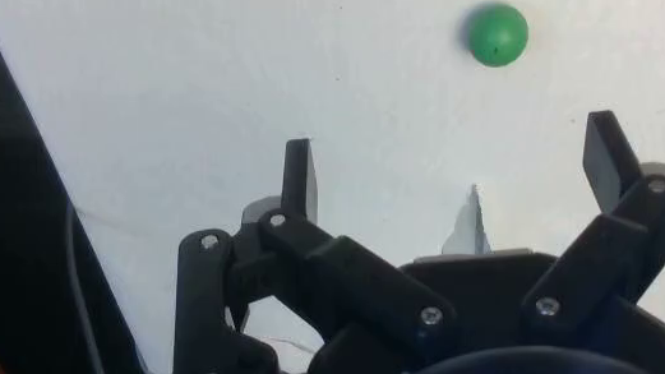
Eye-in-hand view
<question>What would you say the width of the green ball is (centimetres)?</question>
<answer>4.2 cm.</answer>
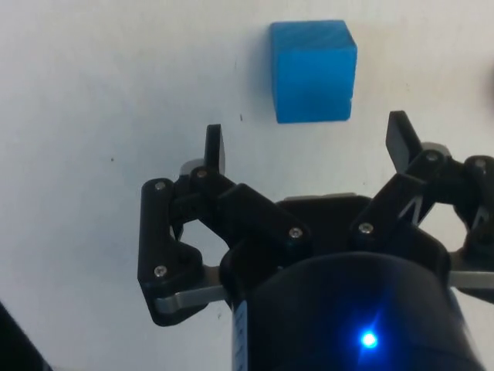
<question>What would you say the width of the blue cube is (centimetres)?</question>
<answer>5.0 cm.</answer>
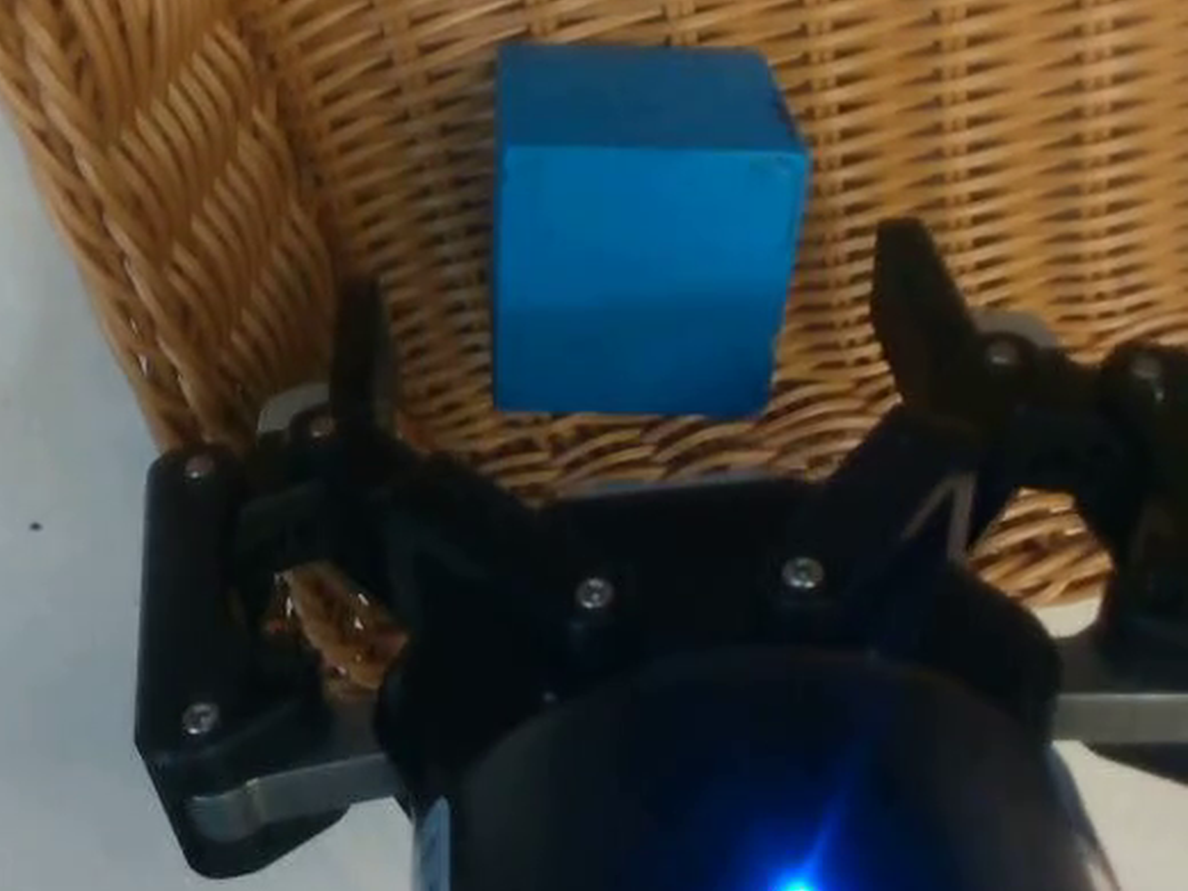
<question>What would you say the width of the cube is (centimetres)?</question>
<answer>5.0 cm.</answer>
